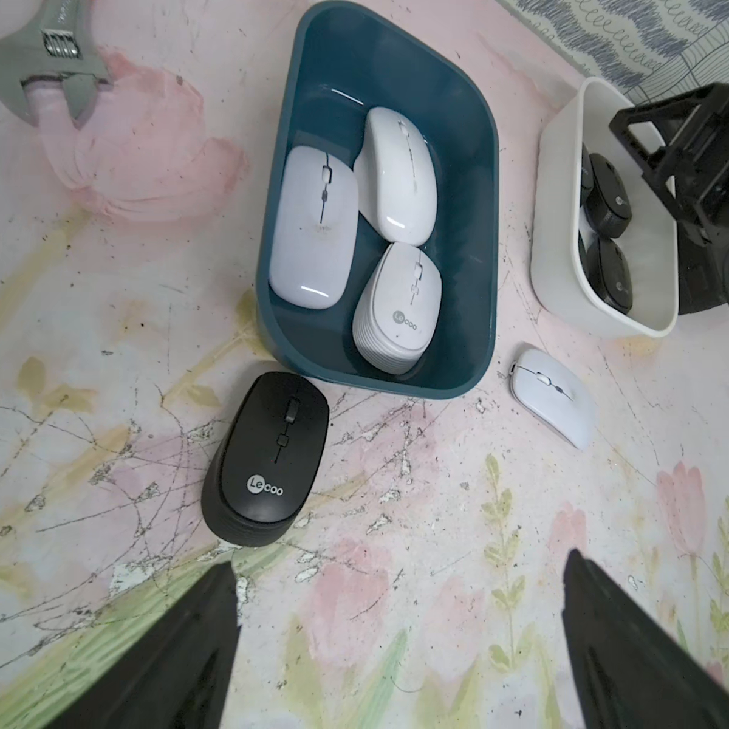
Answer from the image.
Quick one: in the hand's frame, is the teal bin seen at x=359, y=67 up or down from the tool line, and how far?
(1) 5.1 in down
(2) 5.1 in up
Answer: 2
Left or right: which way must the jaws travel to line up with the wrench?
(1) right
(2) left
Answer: 2
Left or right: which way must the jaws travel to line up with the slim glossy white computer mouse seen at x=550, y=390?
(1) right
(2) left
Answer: 1
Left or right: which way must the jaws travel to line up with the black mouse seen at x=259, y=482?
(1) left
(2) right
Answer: 1
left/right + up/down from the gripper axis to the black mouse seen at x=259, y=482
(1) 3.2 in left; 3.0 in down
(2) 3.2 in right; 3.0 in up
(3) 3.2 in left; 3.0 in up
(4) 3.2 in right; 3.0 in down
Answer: 1
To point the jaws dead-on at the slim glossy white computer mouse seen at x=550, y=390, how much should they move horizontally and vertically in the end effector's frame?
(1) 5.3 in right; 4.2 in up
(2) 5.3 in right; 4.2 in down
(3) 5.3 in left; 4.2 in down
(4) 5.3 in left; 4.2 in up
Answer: 2
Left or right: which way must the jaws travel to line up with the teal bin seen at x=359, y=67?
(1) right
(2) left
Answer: 2
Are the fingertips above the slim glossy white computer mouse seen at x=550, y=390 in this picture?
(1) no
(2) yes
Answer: 1
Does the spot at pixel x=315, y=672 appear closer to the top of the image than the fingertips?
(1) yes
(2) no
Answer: 2
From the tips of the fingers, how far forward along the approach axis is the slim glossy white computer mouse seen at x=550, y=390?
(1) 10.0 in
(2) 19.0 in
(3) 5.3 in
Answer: 1
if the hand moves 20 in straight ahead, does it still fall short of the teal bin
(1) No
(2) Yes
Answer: 1
